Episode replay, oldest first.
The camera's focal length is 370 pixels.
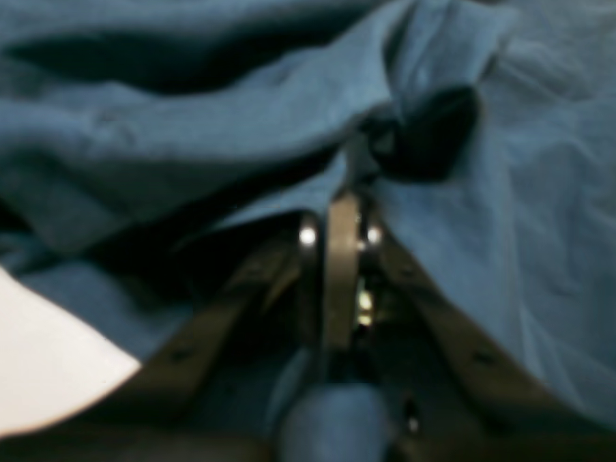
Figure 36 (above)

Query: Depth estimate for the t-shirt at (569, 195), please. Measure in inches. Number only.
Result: 6.3
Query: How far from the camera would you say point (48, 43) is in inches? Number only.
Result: 5.2
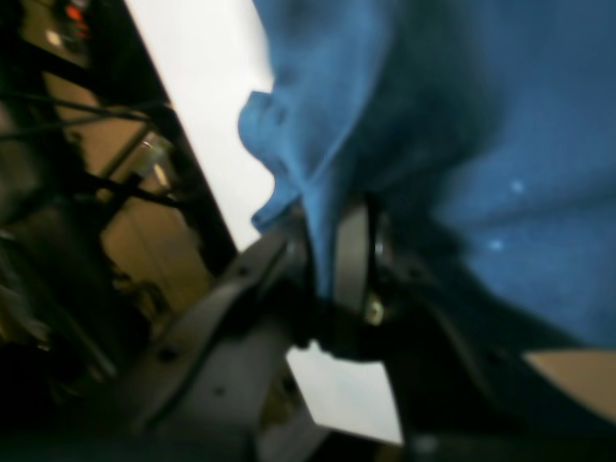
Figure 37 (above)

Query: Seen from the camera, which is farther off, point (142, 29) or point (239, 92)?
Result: point (142, 29)
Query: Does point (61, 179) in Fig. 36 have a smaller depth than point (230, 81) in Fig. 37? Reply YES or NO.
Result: YES
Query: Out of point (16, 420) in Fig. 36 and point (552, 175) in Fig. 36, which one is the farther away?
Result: point (552, 175) in Fig. 36
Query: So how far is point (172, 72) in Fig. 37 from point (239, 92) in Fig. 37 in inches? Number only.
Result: 3.8
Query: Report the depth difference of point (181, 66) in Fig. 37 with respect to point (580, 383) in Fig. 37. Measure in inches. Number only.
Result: 6.0
